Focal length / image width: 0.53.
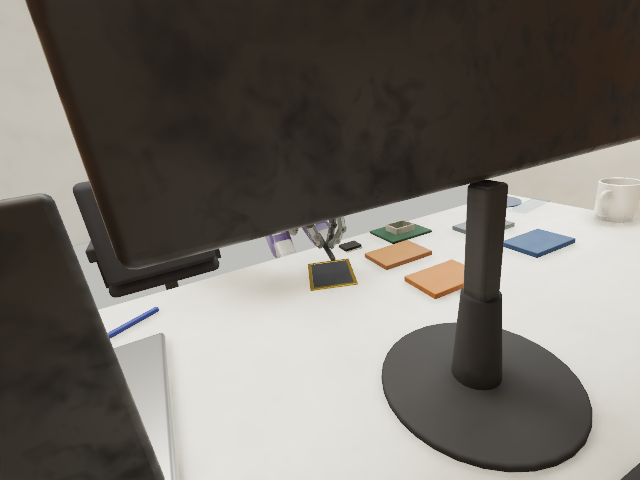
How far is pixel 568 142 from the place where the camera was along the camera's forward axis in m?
0.394

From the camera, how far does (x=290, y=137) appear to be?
0.831 ft

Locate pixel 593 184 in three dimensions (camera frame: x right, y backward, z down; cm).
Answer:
(206.6, -262.1, -41.9)

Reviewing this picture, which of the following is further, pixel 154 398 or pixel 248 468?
pixel 154 398

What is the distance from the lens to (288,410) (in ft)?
1.438

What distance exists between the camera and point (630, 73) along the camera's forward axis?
1.339ft

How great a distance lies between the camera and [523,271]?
27.31 inches

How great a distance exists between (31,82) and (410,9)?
4277 mm

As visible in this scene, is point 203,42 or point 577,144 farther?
point 577,144

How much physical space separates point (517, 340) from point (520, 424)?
15.1cm

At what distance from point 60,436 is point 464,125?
43.8cm

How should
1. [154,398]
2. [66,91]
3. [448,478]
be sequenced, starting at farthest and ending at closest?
[154,398]
[448,478]
[66,91]

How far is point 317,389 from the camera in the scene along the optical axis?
1.527 ft

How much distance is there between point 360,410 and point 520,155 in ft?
1.130

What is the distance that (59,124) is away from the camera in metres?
3.427

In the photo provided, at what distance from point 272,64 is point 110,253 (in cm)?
138.7

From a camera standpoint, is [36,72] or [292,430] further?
[36,72]

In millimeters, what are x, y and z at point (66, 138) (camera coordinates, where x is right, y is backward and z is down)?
(-2543, -3481, -1018)

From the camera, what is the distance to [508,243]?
79.5 cm

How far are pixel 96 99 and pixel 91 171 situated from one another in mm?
42

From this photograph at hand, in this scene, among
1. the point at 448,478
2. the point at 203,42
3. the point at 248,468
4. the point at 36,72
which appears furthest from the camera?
the point at 36,72

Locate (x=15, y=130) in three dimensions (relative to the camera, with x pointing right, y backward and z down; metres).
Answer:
(-2.894, -3.298, -1.041)

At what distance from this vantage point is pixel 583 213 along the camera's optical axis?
3.106ft
